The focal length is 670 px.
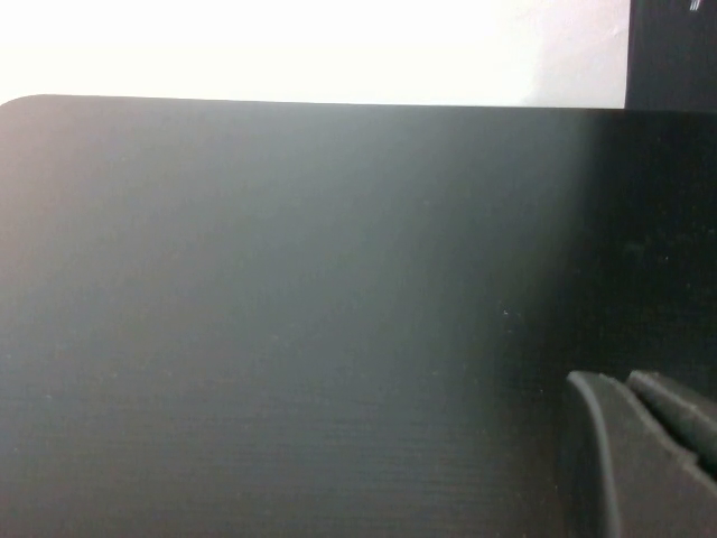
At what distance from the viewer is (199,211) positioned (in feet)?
1.454

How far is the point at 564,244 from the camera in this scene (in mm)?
369

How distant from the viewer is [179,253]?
40.8cm

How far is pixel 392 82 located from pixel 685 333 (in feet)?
1.250

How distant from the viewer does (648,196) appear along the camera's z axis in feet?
1.303

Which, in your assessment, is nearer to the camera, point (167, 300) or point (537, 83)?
point (167, 300)

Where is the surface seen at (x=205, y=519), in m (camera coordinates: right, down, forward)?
(-0.058, 0.095, 0.266)

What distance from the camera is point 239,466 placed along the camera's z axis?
11.20 inches

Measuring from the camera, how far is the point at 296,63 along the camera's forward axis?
62.1 centimetres

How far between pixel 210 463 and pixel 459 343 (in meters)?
0.126

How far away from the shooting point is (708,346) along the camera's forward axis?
0.985ft

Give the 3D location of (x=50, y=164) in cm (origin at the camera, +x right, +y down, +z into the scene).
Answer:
(-22.6, -8.5, 50.8)

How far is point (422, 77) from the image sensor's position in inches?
23.77

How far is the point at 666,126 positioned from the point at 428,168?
16.2cm

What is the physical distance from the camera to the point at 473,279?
358 mm

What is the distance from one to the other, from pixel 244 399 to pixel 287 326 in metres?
0.050

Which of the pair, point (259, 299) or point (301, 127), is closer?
point (259, 299)

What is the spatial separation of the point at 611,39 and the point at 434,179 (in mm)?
238

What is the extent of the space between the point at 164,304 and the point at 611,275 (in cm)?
23.6

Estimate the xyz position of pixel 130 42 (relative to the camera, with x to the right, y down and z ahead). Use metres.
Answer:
(-0.211, -0.223, 0.643)

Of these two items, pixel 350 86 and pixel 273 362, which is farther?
pixel 350 86
